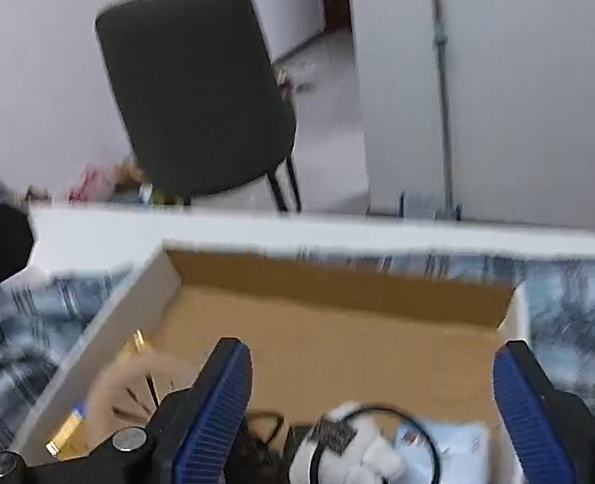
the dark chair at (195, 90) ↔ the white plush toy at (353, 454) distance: 93.7 centimeters
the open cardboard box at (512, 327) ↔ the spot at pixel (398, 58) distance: 113.4 centimeters
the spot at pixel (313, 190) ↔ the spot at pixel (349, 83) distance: 125.4 centimeters
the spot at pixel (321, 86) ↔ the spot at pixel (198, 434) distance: 302.4 centimeters
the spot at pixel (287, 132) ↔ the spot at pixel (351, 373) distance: 101.5 centimeters
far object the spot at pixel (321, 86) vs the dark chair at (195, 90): the spot at pixel (321, 86)
